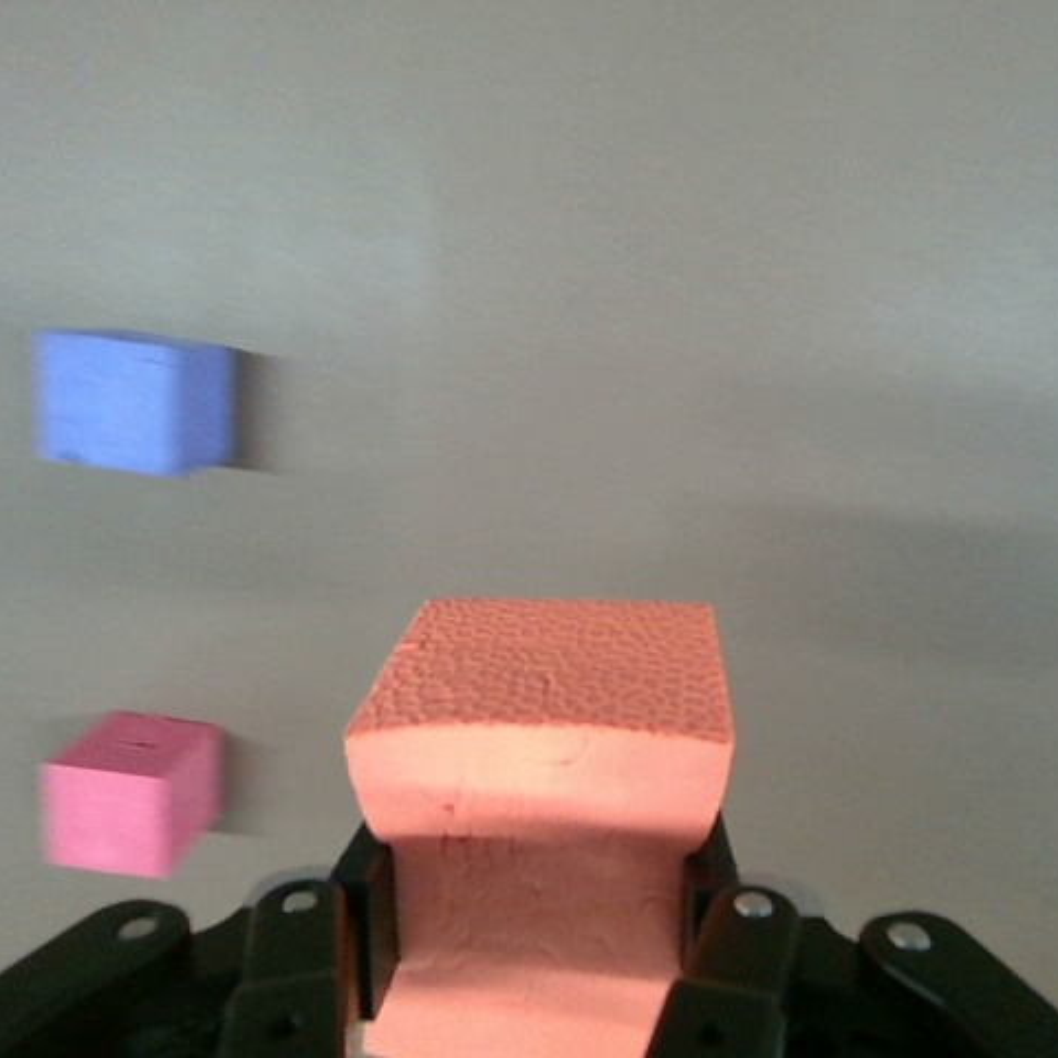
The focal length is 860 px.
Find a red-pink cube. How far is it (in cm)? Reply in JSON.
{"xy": [133, 792], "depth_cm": 42.8}
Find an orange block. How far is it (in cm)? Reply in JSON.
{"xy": [543, 752], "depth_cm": 13.3}
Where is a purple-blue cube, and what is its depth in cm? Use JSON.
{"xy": [133, 402], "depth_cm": 38.0}
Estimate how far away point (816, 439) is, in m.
0.44
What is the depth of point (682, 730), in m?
0.13
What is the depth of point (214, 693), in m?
0.48
